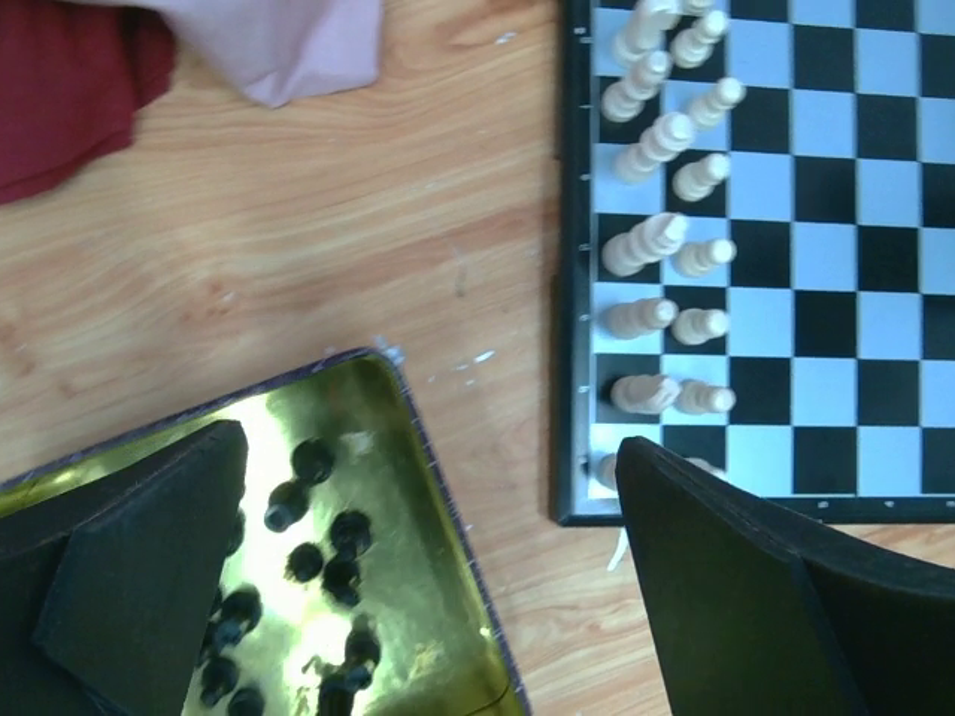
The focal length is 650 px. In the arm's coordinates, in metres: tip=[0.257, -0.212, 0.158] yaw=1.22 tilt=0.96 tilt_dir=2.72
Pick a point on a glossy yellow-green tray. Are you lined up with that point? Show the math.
Glossy yellow-green tray: pixel (339, 402)
Where the gripper would land, going straight down: (403, 432)
Offset right in the image ≈ -0.028 m
Offset up in the image ≈ 0.013 m
Image right, in the arm's axes = (cos(yaw), sin(yaw)) = (cos(1.22), sin(1.22)) = (0.344, 0.939)
Image up, in the arm's axes = (-sin(yaw), cos(yaw)) = (-0.939, 0.344)
Move = offset right · image right + offset up · image up = -0.028 · (0.344, 0.939) + 0.013 · (-0.939, 0.344) = (-0.022, -0.022) m
New position = tip + move = (0.257, -0.212) + (-0.022, -0.022) = (0.235, -0.234) m
Distance to move = √((-0.022)² + (-0.022)²) = 0.031 m
Lined up (within 0.02 m)? 0.031 ≥ 0.02, so no
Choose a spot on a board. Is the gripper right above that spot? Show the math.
Board: pixel (879, 358)
Where the gripper would land, going straight down: (403, 432)
Offset right in the image ≈ 0.223 m
Offset up in the image ≈ 0.038 m
Image right, in the arm's axes = (cos(yaw), sin(yaw)) = (cos(1.22), sin(1.22)) = (0.344, 0.939)
Image up, in the arm's axes = (-sin(yaw), cos(yaw)) = (-0.939, 0.344)
Move = offset right · image right + offset up · image up = 0.223 · (0.344, 0.939) + 0.038 · (-0.939, 0.344) = (0.041, 0.222) m
New position = tip + move = (0.257, -0.212) + (0.041, 0.222) = (0.298, 0.010) m
Distance to move = √(0.041² + 0.222²) = 0.226 m
Lined up (within 0.02 m)? 0.226 ≥ 0.02, so no
